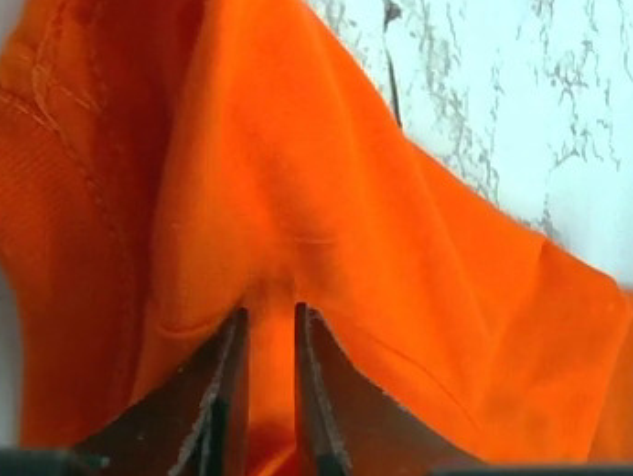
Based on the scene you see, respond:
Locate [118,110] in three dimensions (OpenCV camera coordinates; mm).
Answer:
(-33, -21, 116)

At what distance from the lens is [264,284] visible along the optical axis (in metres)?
0.14

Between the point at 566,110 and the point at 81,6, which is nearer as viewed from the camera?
the point at 81,6

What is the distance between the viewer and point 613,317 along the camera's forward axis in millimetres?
255

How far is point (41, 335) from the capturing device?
0.12 meters

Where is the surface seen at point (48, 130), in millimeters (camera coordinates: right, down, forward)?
(-42, -17, 109)

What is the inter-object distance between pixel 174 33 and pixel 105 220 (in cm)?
3.3

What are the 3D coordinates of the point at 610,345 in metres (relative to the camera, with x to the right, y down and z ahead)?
(0.102, 0.037, 0.256)

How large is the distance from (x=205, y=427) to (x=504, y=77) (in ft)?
0.52

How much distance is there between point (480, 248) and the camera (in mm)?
209

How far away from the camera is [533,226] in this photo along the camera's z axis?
9.59 inches

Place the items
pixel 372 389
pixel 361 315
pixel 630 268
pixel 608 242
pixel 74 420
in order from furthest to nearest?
pixel 630 268
pixel 608 242
pixel 361 315
pixel 74 420
pixel 372 389

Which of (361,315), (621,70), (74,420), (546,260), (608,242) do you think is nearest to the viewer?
(74,420)

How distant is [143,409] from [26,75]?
0.05 meters

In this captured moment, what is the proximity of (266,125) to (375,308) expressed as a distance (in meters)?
0.06

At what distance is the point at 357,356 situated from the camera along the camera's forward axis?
0.548 feet

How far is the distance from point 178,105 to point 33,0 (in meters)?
0.03

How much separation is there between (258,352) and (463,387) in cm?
8.3

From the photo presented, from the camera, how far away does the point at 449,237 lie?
0.586 ft

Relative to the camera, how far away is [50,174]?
0.11 metres

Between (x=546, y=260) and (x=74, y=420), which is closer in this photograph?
(x=74, y=420)

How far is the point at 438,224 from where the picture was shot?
6.81 inches

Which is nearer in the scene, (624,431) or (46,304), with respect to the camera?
(46,304)
